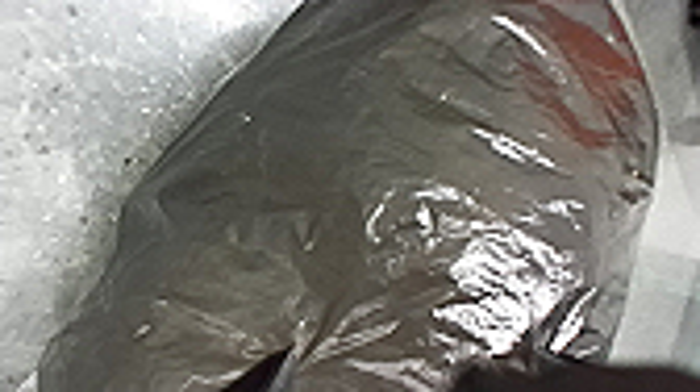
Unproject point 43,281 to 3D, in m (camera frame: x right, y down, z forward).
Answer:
(-0.187, 0.052, 0.230)

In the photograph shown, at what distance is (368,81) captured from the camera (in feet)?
0.430

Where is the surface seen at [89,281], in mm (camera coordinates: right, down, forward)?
(-169, 56, 245)

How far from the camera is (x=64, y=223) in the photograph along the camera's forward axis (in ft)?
0.755

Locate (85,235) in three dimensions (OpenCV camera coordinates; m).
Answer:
(-0.167, 0.025, 0.238)

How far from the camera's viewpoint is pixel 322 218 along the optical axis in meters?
0.130

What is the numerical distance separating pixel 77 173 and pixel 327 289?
0.194 m

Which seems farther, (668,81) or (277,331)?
(668,81)

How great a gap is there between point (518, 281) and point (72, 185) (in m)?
0.249

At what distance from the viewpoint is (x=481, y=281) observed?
121mm

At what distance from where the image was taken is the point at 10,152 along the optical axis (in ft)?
0.683

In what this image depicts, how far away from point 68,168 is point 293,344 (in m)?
0.198

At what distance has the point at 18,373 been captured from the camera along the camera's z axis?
0.232 meters

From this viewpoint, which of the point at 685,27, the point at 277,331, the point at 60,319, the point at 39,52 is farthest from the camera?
the point at 685,27

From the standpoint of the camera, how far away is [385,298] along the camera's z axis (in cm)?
12.4

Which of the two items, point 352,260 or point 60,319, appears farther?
point 60,319

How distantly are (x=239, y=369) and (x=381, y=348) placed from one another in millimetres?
44

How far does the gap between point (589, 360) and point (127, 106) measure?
0.278 meters

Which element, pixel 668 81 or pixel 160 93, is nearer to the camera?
pixel 160 93

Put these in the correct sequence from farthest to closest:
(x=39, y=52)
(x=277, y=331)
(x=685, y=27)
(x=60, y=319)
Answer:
(x=685, y=27), (x=60, y=319), (x=39, y=52), (x=277, y=331)

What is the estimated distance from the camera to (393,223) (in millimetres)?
128

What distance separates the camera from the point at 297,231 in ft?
0.412

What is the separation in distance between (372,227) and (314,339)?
4.0 centimetres
